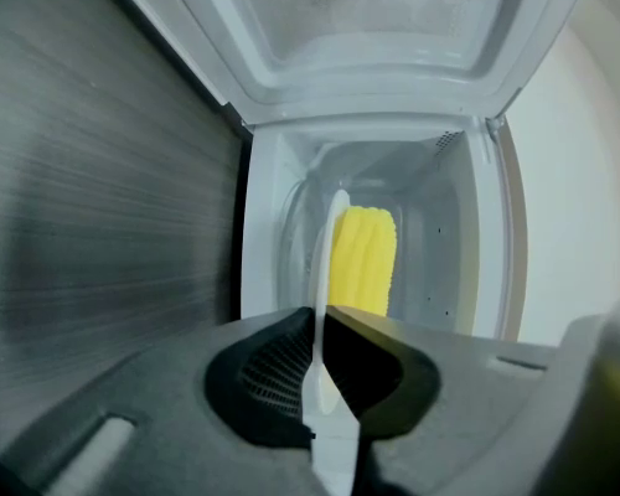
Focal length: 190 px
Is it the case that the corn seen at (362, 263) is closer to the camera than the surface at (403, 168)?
yes
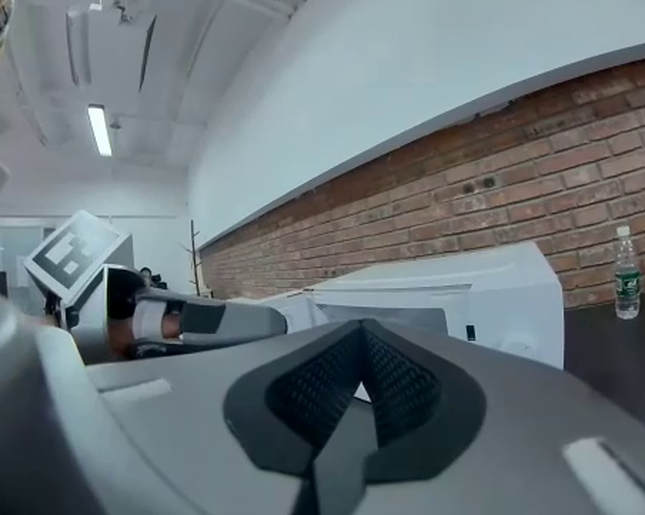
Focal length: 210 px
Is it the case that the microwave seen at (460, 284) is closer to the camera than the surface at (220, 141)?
yes
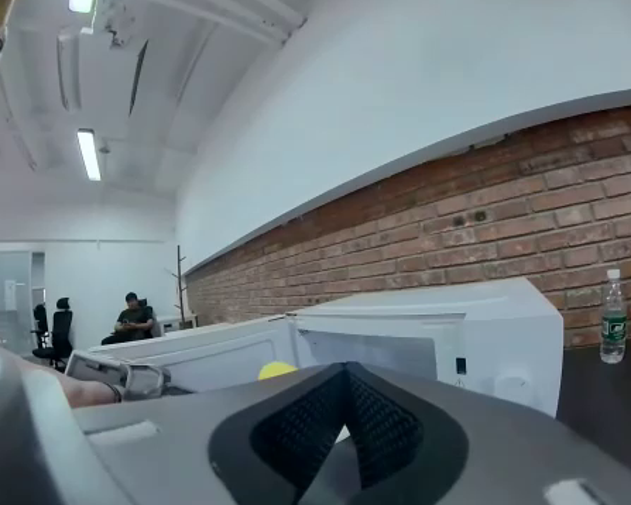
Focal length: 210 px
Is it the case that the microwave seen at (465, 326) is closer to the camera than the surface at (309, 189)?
yes
